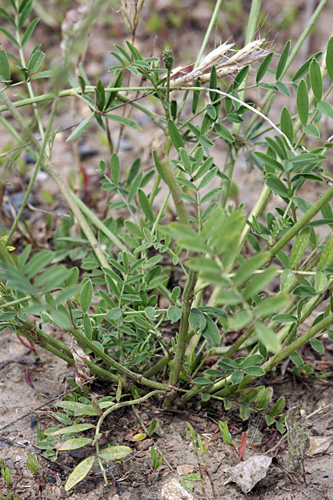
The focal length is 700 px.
The estimate for the length of the dead leaf fragment at pixel (x=297, y=440) is 4.1 centimeters.
The dead leaf fragment at pixel (x=297, y=440) is approximately 1.2 centimeters in width.
Edge to edge, the dried plant debris at pixel (x=221, y=63) spans 1.6 centimeters.
